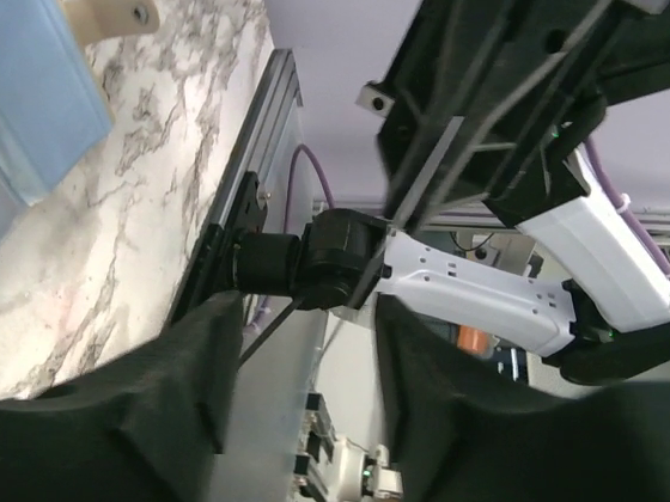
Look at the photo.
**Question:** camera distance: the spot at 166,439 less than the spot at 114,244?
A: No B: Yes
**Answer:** B

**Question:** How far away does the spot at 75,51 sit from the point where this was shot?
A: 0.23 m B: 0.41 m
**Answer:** A

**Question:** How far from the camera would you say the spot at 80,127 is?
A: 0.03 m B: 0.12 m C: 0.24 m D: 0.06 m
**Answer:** C

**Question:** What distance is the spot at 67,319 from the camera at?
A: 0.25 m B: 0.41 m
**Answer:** A

